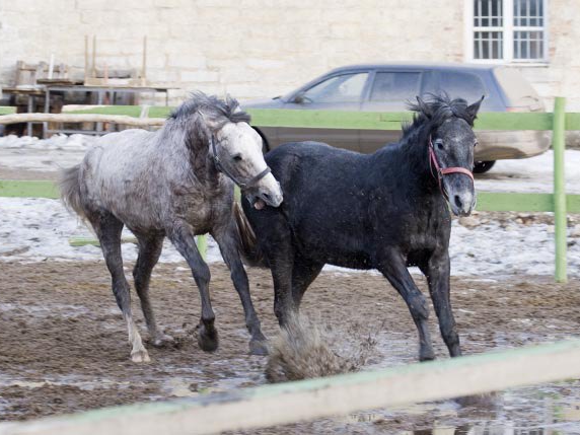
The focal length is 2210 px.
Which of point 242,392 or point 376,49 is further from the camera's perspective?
point 376,49

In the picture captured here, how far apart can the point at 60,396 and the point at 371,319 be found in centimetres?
464

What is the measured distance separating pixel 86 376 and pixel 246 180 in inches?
55.8

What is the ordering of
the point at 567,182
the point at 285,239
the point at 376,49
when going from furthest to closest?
the point at 376,49 > the point at 567,182 > the point at 285,239

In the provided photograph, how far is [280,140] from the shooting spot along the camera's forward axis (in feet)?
102

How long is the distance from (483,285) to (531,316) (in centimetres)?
270

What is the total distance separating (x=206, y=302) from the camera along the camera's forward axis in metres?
12.8

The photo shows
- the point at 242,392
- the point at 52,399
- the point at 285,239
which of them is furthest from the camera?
the point at 285,239

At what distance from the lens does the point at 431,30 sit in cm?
4171

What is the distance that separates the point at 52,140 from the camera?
1544 inches

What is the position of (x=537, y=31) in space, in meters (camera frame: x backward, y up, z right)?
(-42.46, 3.56, 4.76)

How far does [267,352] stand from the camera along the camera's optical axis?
13.0m

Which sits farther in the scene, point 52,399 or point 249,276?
point 249,276

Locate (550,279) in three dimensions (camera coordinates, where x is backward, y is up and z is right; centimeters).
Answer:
(-1902, -53, 224)

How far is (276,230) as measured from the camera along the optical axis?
13.2m

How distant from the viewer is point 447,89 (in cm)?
3084

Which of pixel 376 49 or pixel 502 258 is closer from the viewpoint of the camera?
pixel 502 258

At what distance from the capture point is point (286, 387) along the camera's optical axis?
4.42 m

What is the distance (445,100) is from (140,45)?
102 feet

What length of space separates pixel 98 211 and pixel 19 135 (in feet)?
91.2

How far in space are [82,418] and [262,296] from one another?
13345 millimetres

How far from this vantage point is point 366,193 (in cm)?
1250

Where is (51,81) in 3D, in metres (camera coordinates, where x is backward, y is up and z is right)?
(-41.44, 2.54, -4.47)
